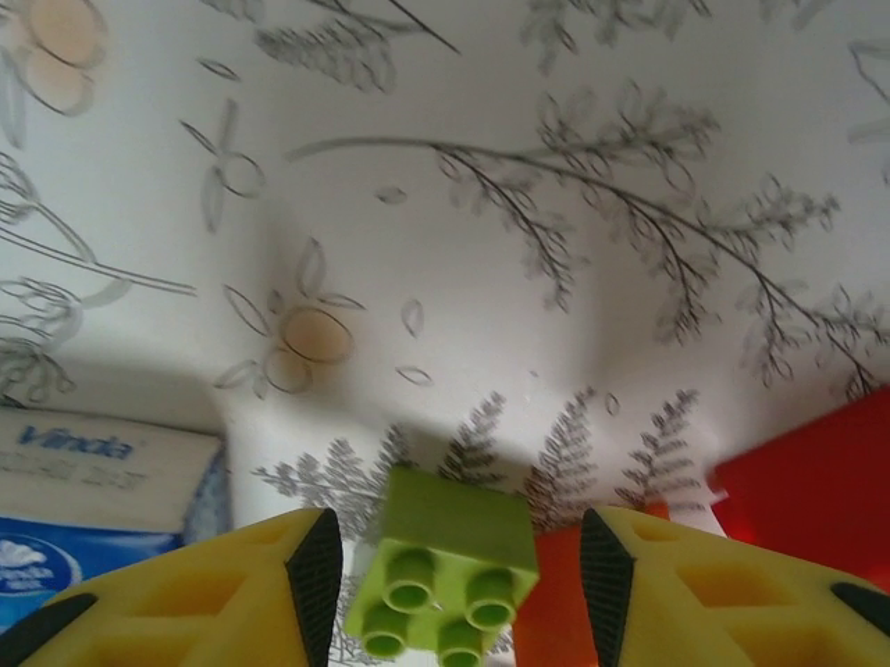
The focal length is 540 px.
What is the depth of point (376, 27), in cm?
7.5
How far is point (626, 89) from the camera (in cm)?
7.9
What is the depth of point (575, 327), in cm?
9.8
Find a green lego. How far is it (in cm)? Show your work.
Location: (452, 573)
Edge pixels: (374, 558), (526, 596)
Apparent size = sqrt((526 - 374)^2 + (596 - 558)^2) = 157 px
Real size: about 3.0 cm
Depth = focal length * real size / apparent size = 540 * 3.0 / 157 = 10.3 cm
